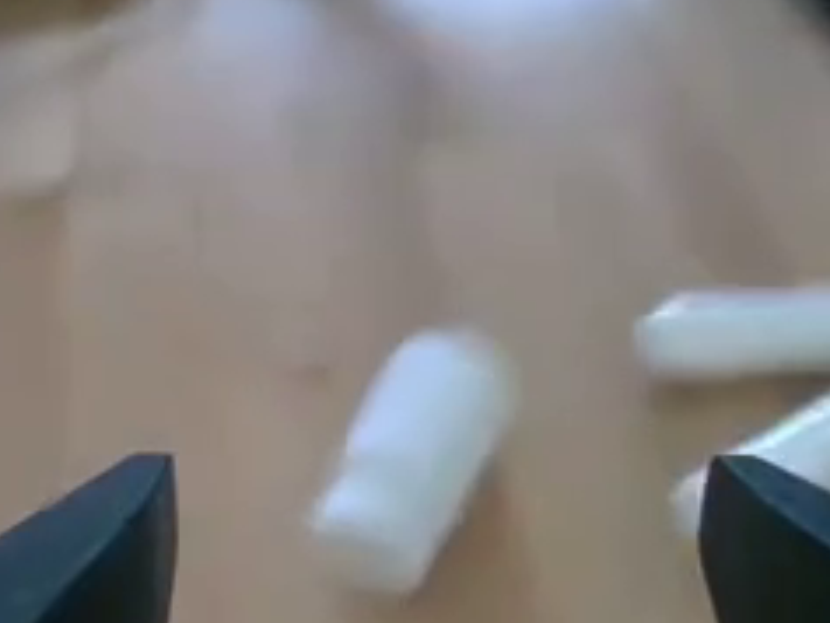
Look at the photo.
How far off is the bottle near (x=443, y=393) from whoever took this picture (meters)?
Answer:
About 0.342 m.
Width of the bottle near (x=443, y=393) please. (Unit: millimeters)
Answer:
About 40 mm.
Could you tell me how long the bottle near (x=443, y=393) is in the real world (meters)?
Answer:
About 0.084 m.
